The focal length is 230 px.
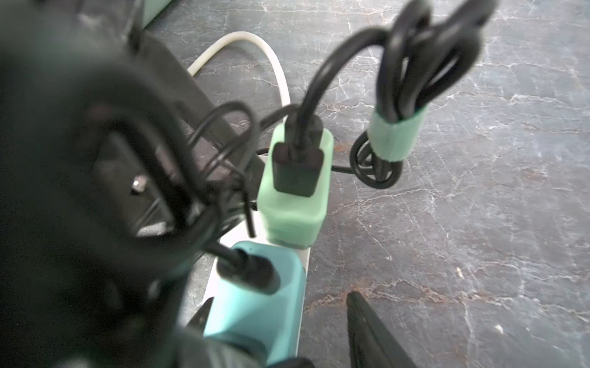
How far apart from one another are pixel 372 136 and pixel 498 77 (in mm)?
232

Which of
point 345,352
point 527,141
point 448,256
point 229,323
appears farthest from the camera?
point 527,141

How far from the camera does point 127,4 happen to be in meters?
0.060

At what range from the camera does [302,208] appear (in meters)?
0.080

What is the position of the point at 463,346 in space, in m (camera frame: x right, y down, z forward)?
(0.091, 0.083, 0.131)

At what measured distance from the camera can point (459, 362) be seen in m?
0.128

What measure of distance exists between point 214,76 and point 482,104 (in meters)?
0.243

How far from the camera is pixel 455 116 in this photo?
0.200 meters

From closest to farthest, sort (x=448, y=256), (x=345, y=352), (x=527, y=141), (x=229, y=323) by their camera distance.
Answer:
1. (x=229, y=323)
2. (x=345, y=352)
3. (x=448, y=256)
4. (x=527, y=141)

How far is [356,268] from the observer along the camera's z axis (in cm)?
14.8

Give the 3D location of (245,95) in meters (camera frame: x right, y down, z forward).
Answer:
(-0.047, -0.078, 0.213)

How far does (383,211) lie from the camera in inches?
6.46

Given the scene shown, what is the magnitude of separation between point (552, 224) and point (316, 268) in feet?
0.515

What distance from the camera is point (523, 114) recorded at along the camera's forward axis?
0.200 m

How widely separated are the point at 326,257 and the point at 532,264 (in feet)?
0.411

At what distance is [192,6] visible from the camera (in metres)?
0.278

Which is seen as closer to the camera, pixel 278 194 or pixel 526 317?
pixel 278 194

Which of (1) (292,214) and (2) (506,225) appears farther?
(2) (506,225)

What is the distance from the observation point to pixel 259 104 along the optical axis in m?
0.208

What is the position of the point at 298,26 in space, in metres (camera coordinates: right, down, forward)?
(0.003, -0.163, 0.256)

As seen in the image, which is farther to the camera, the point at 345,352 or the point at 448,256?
the point at 448,256

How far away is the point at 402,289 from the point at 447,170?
91mm

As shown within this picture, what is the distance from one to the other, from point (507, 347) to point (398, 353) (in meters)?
0.113
